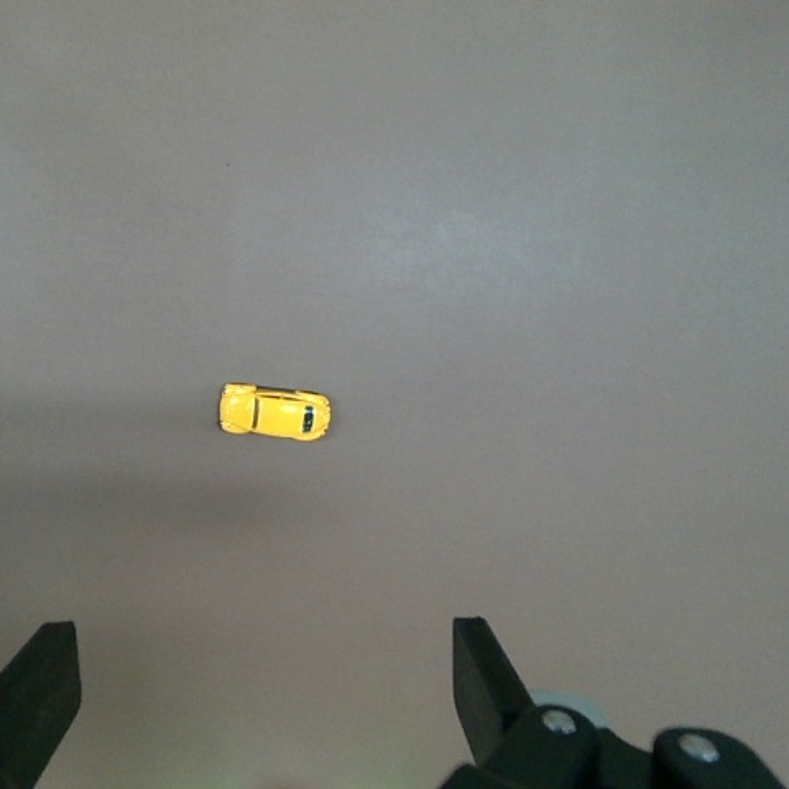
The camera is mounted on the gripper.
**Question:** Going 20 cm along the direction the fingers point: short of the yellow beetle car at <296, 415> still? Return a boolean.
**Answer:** true

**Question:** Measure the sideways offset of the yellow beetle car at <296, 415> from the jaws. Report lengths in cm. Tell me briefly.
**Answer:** Just about 0.3 cm right.

